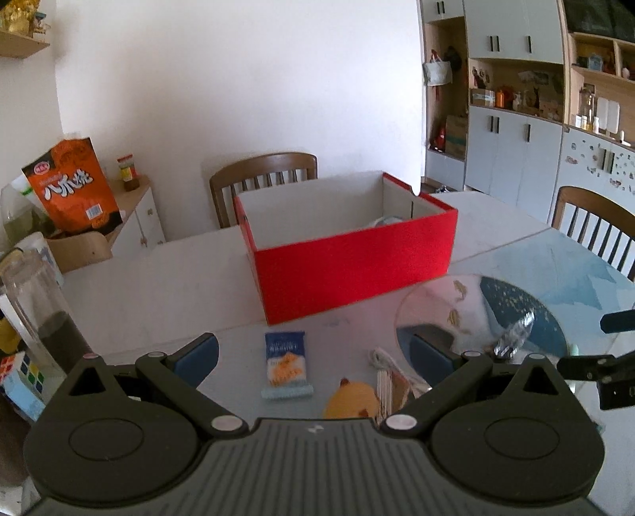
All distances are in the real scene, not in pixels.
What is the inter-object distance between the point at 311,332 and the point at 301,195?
0.253 metres

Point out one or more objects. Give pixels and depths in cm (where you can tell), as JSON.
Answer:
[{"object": "silver crumpled packet", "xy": [514, 337], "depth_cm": 25.1}, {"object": "folded paper fan", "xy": [390, 381], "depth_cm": 24.9}, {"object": "clear jar", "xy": [39, 305]}, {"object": "yellow plush toy", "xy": [351, 401], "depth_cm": 21.6}, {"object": "red open box", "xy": [349, 261], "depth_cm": 34.6}, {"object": "orange snack bag", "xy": [73, 184], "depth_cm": 47.4}]

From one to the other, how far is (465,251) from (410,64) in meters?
1.148

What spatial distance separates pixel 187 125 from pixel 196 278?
32.56 inches

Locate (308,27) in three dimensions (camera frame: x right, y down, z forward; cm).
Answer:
(-2.4, -96.5, 92.5)

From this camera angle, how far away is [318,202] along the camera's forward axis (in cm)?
52.0

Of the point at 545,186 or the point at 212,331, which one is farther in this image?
the point at 545,186

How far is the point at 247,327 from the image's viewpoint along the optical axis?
0.363m

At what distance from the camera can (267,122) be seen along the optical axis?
3.580ft

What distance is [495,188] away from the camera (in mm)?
2211

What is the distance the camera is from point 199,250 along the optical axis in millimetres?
545

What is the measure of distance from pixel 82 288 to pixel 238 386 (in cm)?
42.3

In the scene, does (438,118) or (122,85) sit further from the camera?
(438,118)

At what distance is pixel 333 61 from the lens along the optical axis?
103.4 centimetres

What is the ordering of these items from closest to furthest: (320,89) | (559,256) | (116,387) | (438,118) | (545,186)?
(116,387) → (559,256) → (320,89) → (545,186) → (438,118)

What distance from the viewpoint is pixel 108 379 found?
0.067 meters

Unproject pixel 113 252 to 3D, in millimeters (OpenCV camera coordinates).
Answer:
(-464, -30, 575)

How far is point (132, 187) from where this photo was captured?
37.47 inches
